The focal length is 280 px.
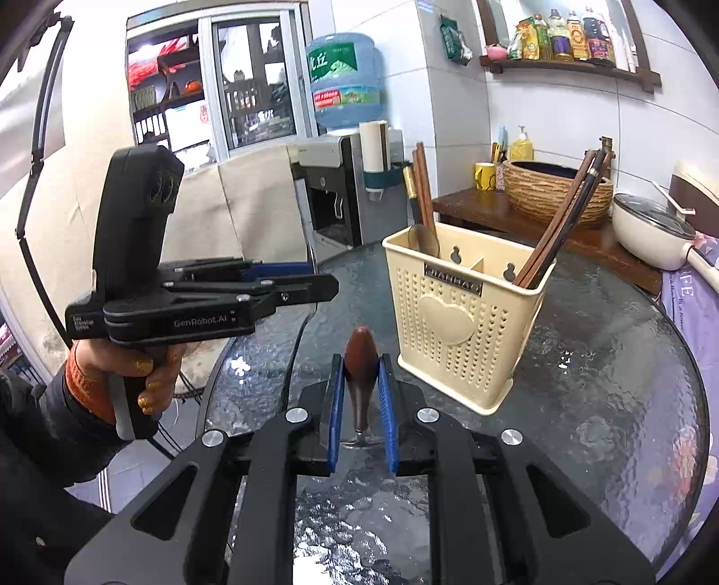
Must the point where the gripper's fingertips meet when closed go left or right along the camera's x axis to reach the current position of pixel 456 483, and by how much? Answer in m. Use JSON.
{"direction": "right", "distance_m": 0.021}

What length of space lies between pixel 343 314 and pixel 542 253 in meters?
0.302

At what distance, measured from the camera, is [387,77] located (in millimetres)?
821

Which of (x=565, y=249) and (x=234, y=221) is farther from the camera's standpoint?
(x=234, y=221)

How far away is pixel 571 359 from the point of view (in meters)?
0.268

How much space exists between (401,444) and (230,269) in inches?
6.80

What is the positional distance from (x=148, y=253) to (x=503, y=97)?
4.221 ft

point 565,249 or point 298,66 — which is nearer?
point 565,249

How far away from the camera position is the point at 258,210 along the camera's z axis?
1.053 meters

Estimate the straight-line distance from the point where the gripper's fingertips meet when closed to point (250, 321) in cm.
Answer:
5.7

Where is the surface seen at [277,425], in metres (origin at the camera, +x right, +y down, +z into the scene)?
(-0.024, 0.040, 0.073)

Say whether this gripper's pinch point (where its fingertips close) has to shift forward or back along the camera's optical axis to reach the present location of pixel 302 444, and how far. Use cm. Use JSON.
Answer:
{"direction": "back", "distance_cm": 6.0}

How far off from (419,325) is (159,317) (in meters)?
0.219

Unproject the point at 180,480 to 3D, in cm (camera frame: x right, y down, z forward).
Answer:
(-4.5, 4.8, 4.7)

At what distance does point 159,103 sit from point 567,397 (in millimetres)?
1422

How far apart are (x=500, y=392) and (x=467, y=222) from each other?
2.386 ft

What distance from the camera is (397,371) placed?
0.312m

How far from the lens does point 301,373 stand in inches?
12.99

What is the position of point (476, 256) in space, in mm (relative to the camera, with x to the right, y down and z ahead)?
(112, -33, 247)

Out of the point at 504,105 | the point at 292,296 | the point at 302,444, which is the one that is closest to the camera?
the point at 302,444

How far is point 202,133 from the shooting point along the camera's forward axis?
8.984ft

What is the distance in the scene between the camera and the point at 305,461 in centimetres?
6.4

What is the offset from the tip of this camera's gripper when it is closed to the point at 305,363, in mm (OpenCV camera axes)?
(-70, 57, 214)

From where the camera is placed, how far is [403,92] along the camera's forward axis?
0.806 meters

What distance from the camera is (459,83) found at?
77.7cm

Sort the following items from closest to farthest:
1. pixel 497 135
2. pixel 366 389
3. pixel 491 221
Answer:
pixel 366 389, pixel 491 221, pixel 497 135

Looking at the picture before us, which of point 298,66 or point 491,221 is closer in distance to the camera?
point 491,221
